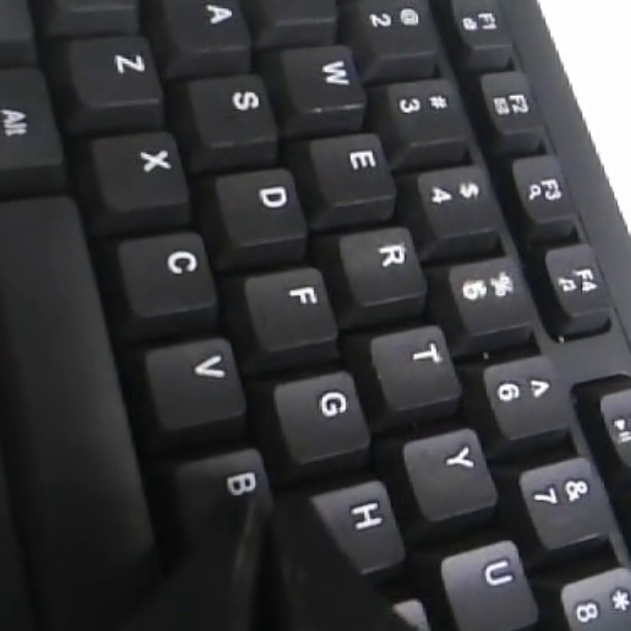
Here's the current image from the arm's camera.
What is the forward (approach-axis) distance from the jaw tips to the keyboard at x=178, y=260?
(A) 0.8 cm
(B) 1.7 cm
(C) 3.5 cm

C

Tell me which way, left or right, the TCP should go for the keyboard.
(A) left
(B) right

A

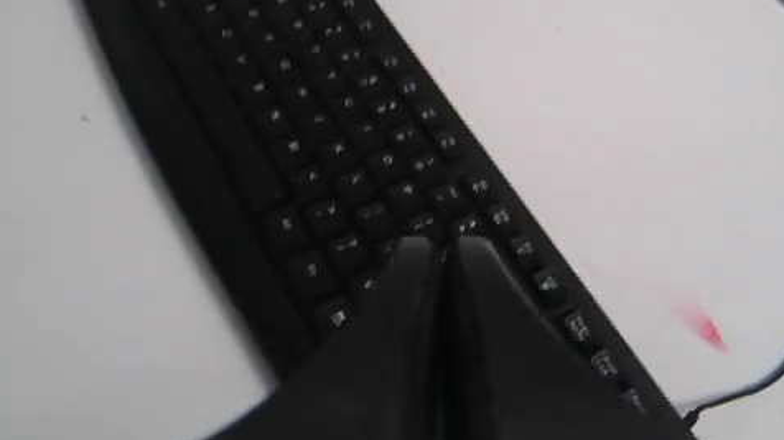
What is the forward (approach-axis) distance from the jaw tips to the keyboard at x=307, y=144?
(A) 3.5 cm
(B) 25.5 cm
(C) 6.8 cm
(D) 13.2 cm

B

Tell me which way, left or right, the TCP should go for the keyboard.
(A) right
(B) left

B

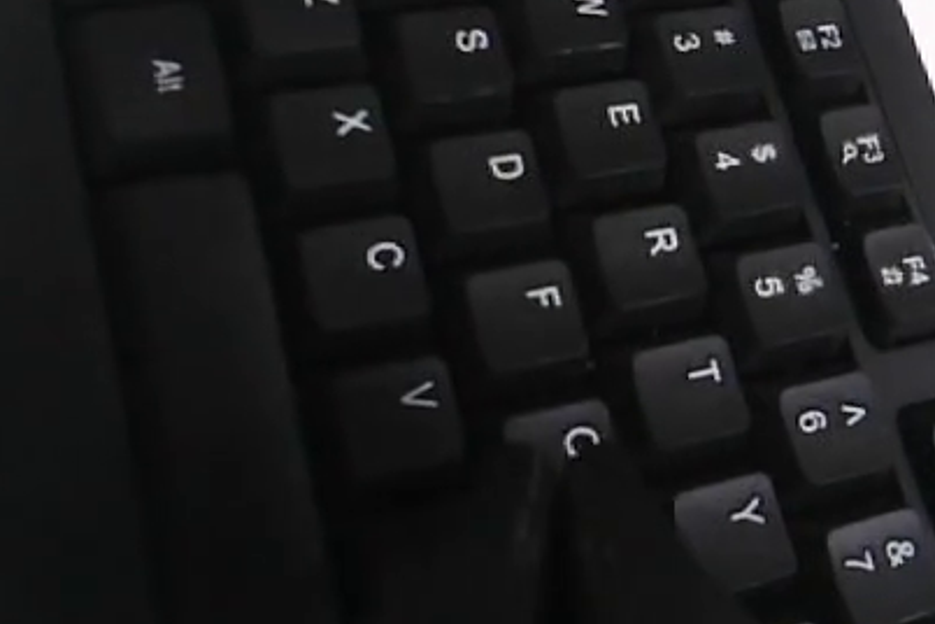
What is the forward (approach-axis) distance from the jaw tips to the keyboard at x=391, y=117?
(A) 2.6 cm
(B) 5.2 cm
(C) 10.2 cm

B

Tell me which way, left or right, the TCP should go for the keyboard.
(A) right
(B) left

B

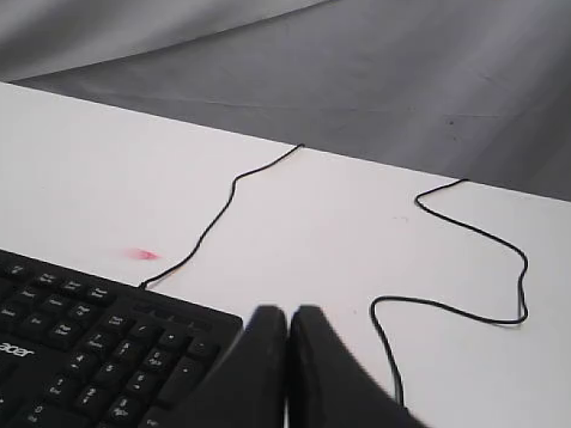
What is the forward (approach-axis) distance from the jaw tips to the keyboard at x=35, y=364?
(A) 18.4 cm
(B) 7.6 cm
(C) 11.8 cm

A

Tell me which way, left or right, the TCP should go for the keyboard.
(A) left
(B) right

A

